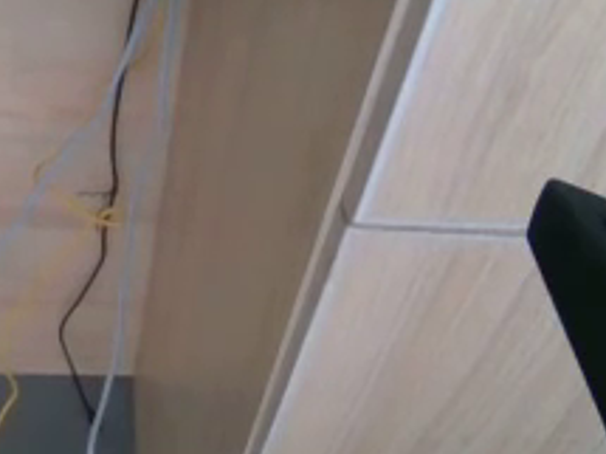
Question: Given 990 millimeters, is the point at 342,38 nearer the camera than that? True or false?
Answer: True.

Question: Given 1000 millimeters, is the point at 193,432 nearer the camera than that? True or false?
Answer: True.

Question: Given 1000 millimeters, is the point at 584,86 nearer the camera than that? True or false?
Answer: True.

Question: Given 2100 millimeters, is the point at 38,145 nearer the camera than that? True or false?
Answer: True.

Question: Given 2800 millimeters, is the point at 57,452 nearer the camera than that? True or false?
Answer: True.

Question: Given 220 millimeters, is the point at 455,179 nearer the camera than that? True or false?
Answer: False.

